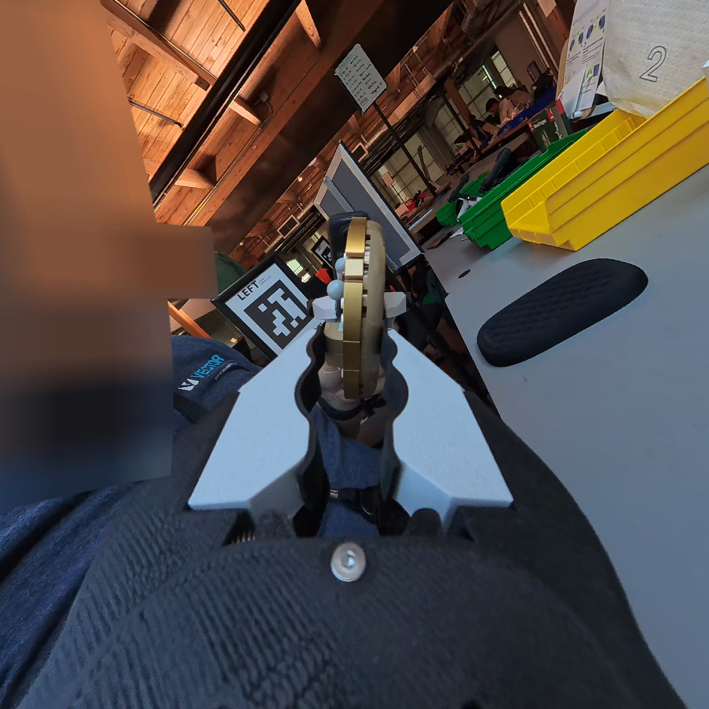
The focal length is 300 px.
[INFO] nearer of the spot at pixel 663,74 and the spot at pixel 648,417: The spot at pixel 648,417
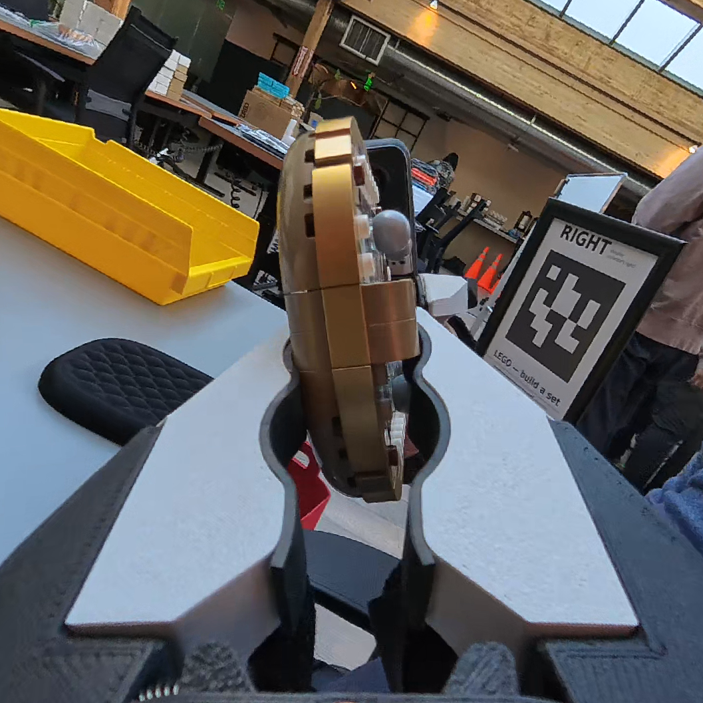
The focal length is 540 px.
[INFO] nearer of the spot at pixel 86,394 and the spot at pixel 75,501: The spot at pixel 75,501
